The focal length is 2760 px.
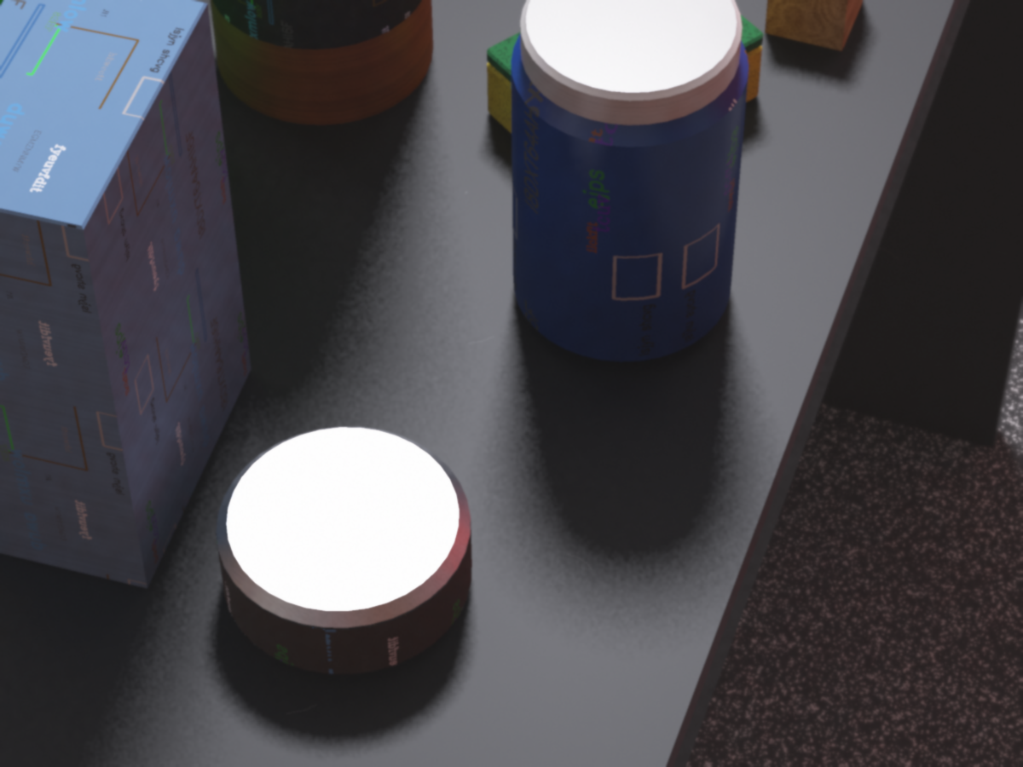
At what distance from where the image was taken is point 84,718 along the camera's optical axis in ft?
2.979

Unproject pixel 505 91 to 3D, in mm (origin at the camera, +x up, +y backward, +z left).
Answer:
(113, -1072, 2)

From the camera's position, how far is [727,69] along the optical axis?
0.920 metres

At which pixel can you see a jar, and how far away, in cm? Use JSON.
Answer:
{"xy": [626, 170], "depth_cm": 92.7}

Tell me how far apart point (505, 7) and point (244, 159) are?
0.444 ft

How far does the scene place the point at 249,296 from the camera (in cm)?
103.1

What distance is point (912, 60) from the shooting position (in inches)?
43.82

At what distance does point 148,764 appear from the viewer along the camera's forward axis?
0.896 m

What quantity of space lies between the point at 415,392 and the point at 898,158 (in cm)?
22.2

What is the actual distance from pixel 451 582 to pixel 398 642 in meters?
0.026

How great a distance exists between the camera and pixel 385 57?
1076 millimetres

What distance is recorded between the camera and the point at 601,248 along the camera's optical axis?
0.957 meters

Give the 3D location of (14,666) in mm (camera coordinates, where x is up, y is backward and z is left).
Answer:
(-95, -922, 166)

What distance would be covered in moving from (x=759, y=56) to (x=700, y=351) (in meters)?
0.138

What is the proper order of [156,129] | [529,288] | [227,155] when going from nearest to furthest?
1. [156,129]
2. [529,288]
3. [227,155]

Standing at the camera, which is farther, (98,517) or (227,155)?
(227,155)

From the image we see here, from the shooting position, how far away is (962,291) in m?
1.952

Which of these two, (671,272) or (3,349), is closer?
(3,349)
